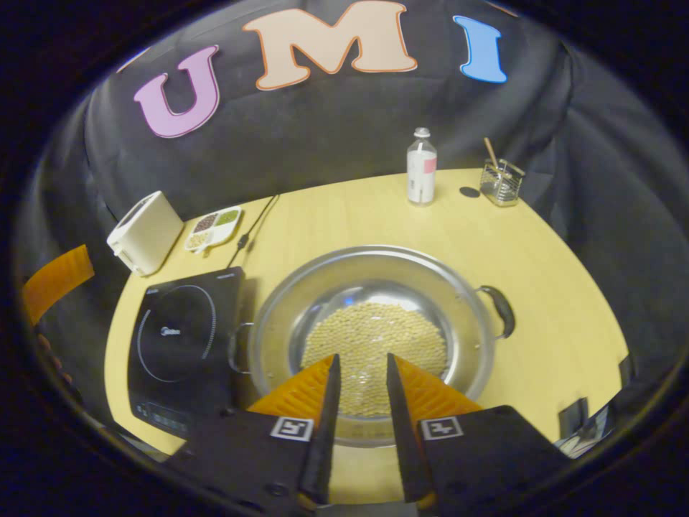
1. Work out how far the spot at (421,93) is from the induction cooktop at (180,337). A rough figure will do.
approx. 0.75 meters
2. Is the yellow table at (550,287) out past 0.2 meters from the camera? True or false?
true
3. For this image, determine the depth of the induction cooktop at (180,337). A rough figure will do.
approx. 0.27 meters
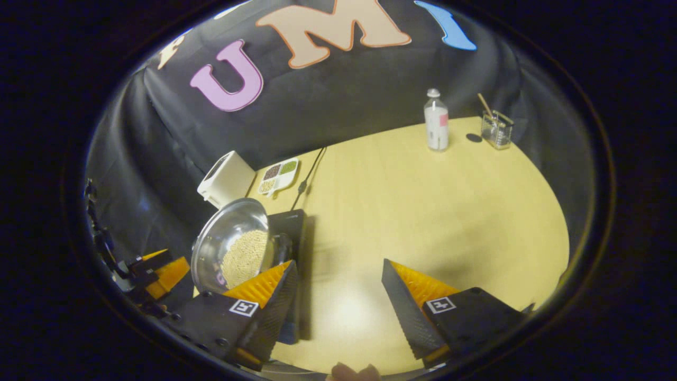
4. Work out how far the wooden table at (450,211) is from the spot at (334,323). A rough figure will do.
approx. 0.33 meters
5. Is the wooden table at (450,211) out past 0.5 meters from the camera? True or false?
false
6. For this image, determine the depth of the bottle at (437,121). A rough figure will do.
approx. 0.32 meters
